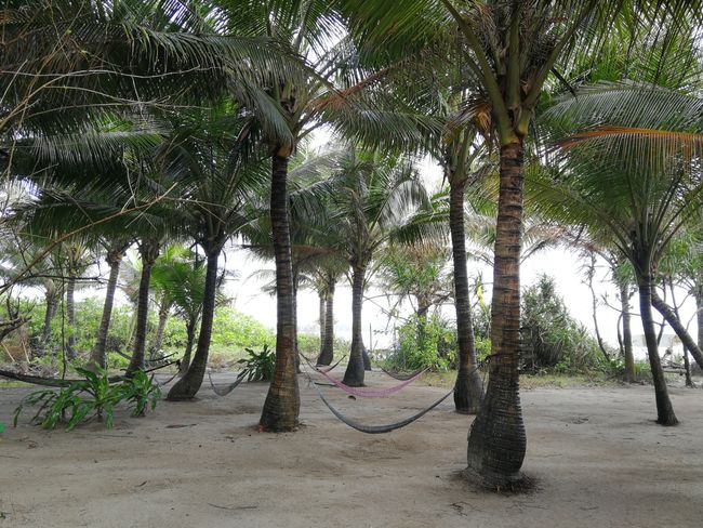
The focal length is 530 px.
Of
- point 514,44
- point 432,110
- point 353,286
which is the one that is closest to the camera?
point 514,44

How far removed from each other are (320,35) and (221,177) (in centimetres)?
318

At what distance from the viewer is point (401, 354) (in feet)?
55.7

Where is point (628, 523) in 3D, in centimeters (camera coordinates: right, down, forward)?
(189, 177, 360)

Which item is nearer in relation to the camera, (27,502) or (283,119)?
(27,502)

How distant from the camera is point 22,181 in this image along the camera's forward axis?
26.8ft

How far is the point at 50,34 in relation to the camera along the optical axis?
4.05 meters

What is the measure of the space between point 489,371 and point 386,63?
3953mm

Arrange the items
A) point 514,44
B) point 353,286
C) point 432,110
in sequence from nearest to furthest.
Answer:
1. point 514,44
2. point 432,110
3. point 353,286

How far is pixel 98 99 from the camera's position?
18.0ft

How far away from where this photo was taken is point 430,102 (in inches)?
311

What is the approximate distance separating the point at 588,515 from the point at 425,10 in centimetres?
429

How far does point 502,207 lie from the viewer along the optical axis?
473 centimetres

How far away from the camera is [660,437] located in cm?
651

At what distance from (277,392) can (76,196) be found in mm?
4909

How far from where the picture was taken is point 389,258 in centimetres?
1711

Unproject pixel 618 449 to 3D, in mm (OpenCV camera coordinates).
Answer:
(2973, 2068, 5875)

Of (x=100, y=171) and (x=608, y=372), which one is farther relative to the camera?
(x=608, y=372)

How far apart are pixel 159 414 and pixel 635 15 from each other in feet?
24.3

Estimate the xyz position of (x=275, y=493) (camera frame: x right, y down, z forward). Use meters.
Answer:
(-0.60, 1.80, 4.14)

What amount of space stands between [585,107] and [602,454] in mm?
3997

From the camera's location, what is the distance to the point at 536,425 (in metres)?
7.40

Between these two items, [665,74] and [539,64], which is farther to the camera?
[665,74]
